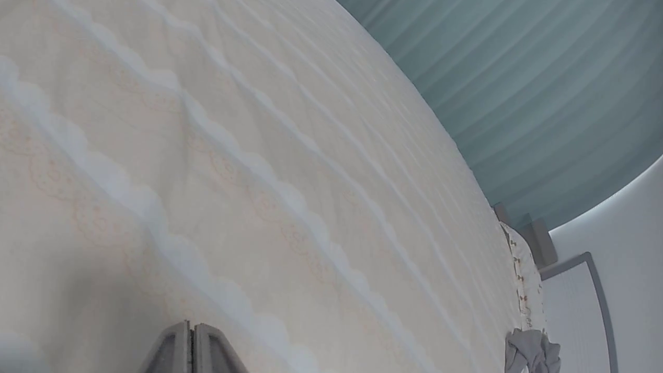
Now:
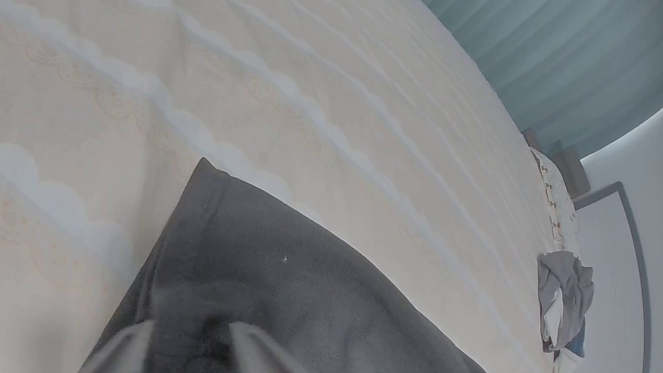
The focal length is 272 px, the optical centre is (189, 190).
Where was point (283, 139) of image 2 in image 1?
[286, 269]
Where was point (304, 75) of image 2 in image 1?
[311, 183]
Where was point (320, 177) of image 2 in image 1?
[319, 310]
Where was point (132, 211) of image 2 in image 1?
out of view
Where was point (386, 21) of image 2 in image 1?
[383, 107]
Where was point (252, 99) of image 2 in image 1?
[257, 219]
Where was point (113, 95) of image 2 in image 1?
[95, 213]
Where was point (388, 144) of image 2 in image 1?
[384, 258]
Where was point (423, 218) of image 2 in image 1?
[410, 334]
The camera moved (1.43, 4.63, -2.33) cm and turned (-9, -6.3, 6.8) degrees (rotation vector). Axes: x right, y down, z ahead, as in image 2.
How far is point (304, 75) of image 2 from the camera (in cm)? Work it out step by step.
In image 1: (311, 183)
Lens distortion: too large to triangulate
Depth ≈ 19.6 cm
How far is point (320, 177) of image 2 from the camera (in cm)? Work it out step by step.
In image 1: (319, 310)
Lens distortion: too large to triangulate
Depth ≈ 16.4 cm
